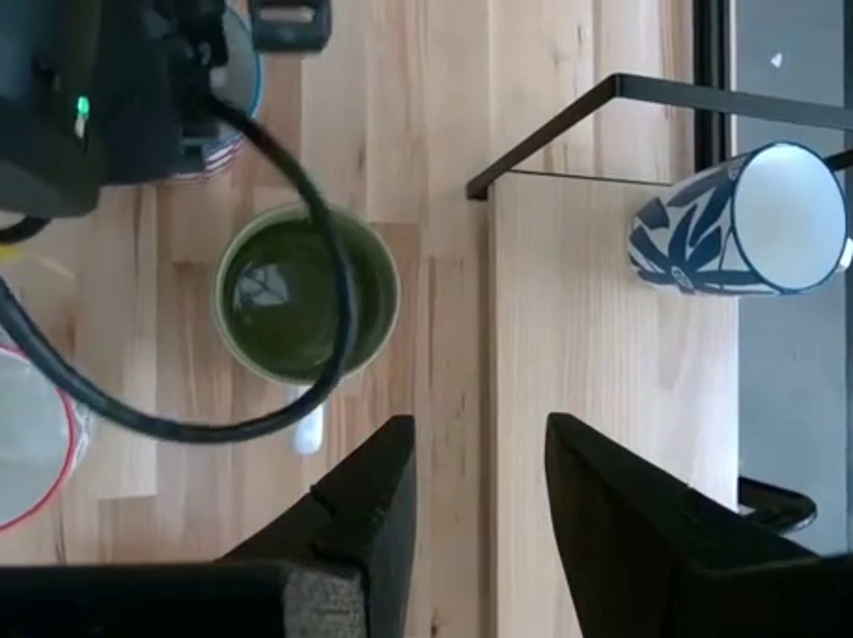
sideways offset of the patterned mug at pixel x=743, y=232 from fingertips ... right 155 mm
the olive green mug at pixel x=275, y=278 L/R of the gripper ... left
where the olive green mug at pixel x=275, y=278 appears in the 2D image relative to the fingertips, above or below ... above
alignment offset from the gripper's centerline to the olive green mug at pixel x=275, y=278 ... left 109 mm and down 44 mm
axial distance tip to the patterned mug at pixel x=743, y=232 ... 221 mm
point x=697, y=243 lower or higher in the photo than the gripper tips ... higher
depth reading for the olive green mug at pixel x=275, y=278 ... 386 mm
